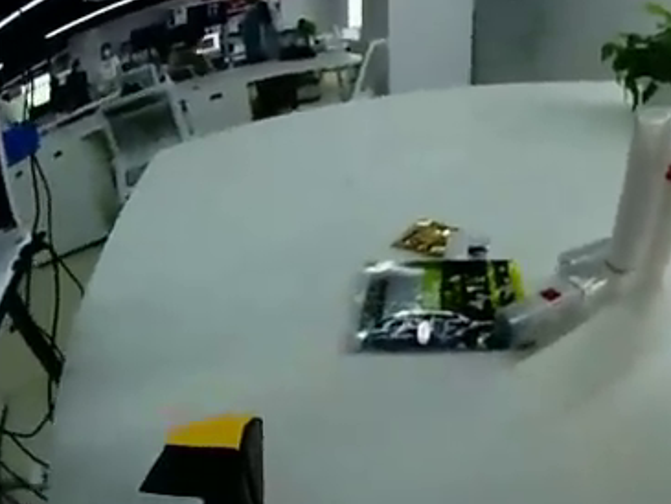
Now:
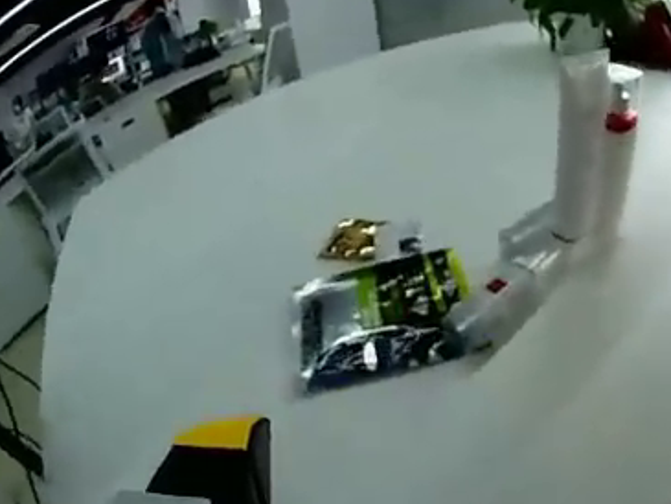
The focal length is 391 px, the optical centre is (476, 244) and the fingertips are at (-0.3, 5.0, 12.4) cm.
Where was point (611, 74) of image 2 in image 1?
out of view
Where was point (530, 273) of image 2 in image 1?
[581, 292]
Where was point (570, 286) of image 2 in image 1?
[615, 310]
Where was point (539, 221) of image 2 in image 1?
[595, 252]
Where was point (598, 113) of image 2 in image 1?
[661, 162]
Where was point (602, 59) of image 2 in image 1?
out of view
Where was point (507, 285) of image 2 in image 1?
[559, 296]
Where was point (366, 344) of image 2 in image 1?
[422, 322]
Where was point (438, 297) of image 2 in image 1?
[495, 297]
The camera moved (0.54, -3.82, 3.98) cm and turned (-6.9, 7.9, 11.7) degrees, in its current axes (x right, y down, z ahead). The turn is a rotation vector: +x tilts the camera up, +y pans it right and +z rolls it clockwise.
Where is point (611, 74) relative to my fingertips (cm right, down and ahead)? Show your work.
In image 1: out of view, so can't triangulate
Depth ≈ 27.9 cm
Right of the camera ≈ 10.8 cm
Down from the camera ≈ -13.6 cm
From the fingertips = (right, down, depth) - fingertips = (10.8, -13.6, 27.9) - (-0.3, 5.0, 12.4) = (11.1, -18.6, 15.5) cm
Would the fingertips close on that exact spot? no
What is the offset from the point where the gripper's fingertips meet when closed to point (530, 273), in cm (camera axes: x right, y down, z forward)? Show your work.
In image 1: (581, 292)
Lens distortion: small
With the camera's turn undone = (581, 292) rotated by (6.9, -7.9, -11.7) degrees = (527, 228)
Parallax in y = 228 - 273 = -45 px
Pixels from centre = 228 - 244 = -16 px
Depth = (focal length · move down - pixels from centre · move ahead) / parallax = (391 · (-3.82) - (-16) · 3.98) / (-45) = (-1493.62 - (-63.68)) / (-45) = -1429.94 / (-45) = 31.8 cm
Right of the camera = (x - centre x) · depth / focal length = (530 - 476) · 31.8 / 391 = 4.4 cm
Down from the camera = (y - centre y) · depth / focal length = (273 - 244) · 31.8 / 391 = 2.4 cm
From the fingertips = (right, down, depth) - fingertips = (4.4, 2.4, 31.8) - (-0.3, 5.0, 12.4) = (4.7, -2.6, 19.4) cm
Would the fingertips close on that exact spot? no
